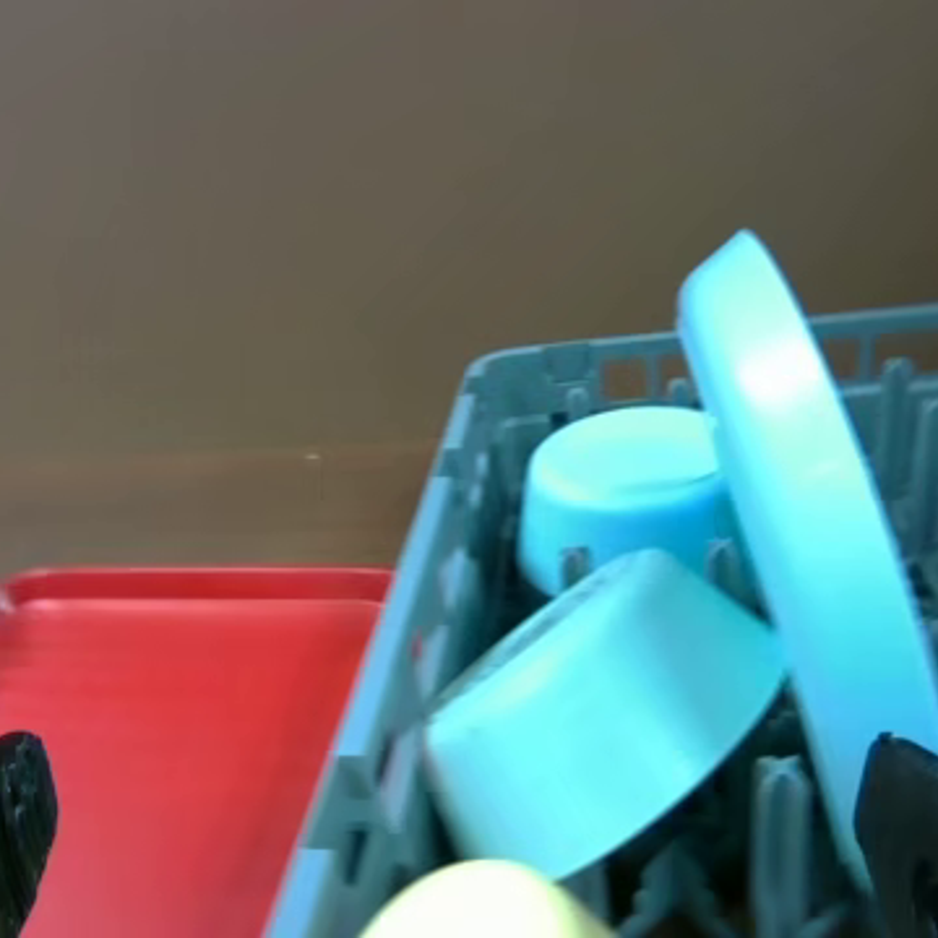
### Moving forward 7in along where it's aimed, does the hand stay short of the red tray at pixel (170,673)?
yes

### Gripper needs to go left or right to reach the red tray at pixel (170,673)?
left

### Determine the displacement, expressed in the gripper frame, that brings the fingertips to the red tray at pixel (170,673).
left 5.8in, down 8.0in, forward 10.8in

